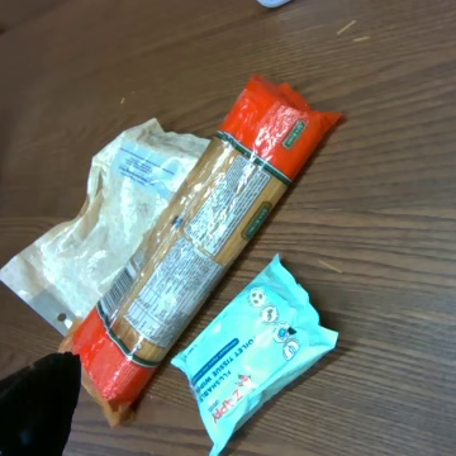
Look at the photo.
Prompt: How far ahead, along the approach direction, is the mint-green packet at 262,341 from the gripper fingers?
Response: Around 0.146 m

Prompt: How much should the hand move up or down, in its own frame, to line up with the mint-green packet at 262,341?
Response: Down: 0.113 m

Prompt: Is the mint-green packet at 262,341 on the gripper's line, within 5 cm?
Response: No

